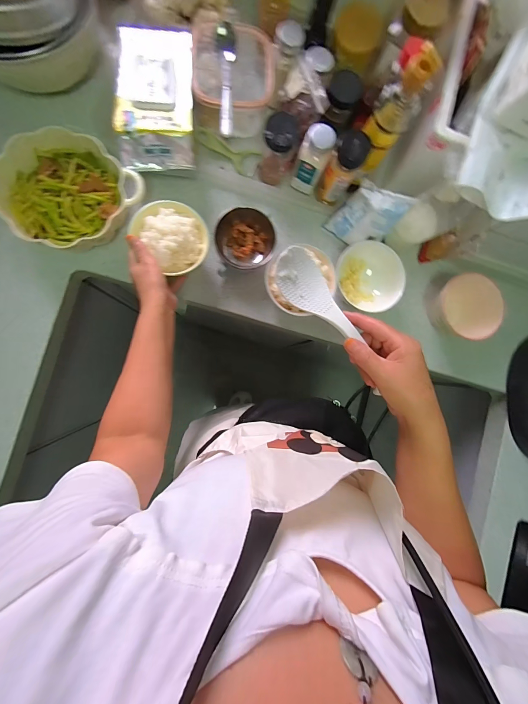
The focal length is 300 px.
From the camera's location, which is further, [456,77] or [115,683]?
[456,77]

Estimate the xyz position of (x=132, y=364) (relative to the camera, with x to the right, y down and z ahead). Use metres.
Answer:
(-0.176, 0.017, 0.396)

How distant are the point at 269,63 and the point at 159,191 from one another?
278mm

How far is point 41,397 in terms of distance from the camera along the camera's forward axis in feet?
1.791

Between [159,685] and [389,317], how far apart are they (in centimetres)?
63.5

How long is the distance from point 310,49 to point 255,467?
2.100 feet

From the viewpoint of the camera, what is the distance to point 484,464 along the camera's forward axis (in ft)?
2.155

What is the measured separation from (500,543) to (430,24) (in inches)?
36.31

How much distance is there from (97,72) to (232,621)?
32.09 inches

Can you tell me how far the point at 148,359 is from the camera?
0.405 metres

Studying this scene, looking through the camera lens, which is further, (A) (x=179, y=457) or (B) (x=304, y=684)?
(A) (x=179, y=457)

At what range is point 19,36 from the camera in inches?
16.71

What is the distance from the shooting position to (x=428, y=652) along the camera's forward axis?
0.528 ft

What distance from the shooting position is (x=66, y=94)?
546mm

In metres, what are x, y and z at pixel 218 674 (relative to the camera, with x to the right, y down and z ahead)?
(-0.021, 0.151, 0.139)

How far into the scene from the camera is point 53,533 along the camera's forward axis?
172mm

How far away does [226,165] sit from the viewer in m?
0.573

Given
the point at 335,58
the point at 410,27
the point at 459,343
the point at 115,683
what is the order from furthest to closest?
the point at 459,343 > the point at 335,58 > the point at 410,27 > the point at 115,683

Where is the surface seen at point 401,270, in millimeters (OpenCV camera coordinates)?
(249, -147, 538)

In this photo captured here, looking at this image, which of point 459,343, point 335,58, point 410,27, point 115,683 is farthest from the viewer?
point 459,343

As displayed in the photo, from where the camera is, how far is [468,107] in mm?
475

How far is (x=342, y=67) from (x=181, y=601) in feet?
2.374
